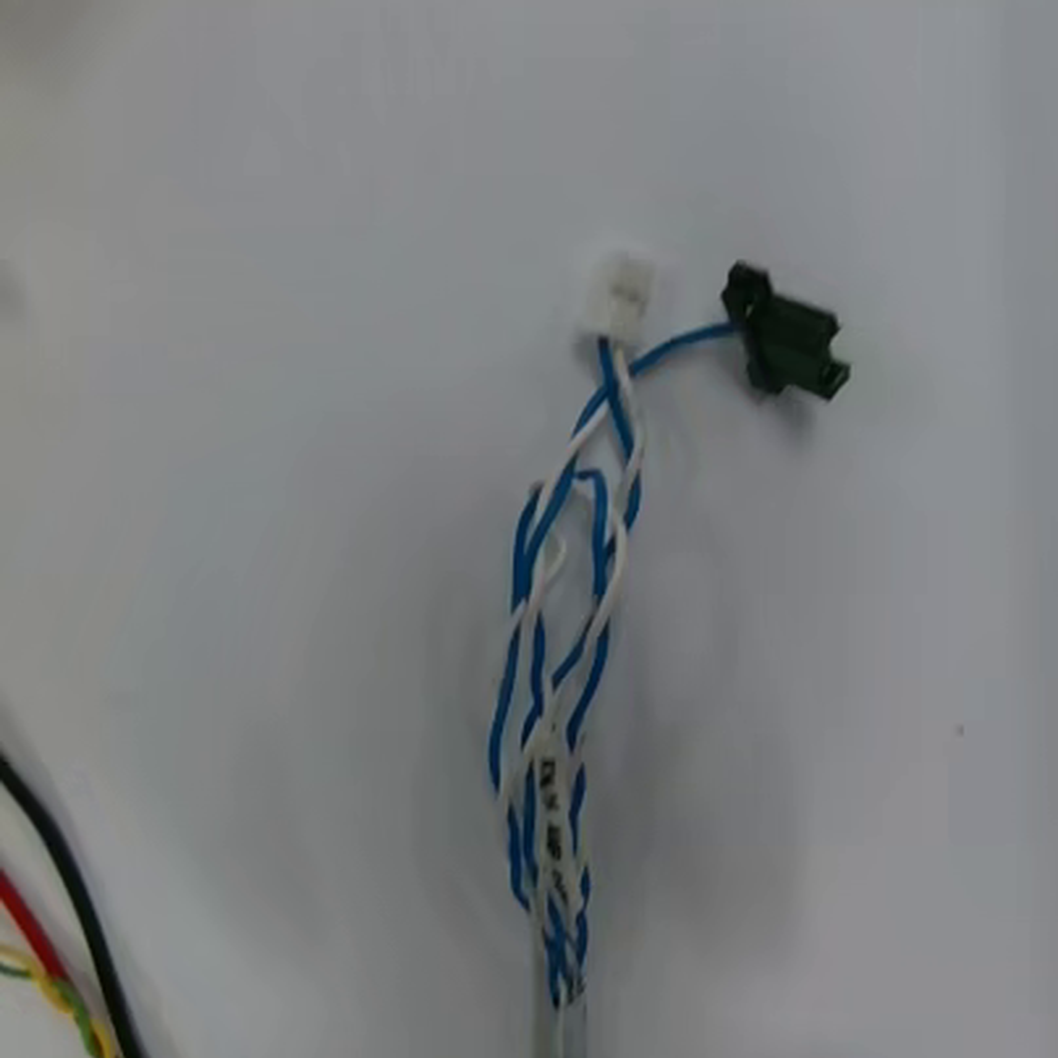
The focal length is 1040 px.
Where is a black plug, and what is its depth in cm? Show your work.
Pixel: (779, 344)
Opposite edges: (725, 309), (845, 383)
Size in pixels = sqrt((845 - 725)**2 + (383 - 309)**2) = 141 px
Physical size ~ 1.3 cm
Depth = focal length * physical size / size in pixels = 1040 * 1.3 / 141 = 9.6 cm
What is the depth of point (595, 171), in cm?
9.8
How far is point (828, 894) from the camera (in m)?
0.121
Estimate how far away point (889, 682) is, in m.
0.113
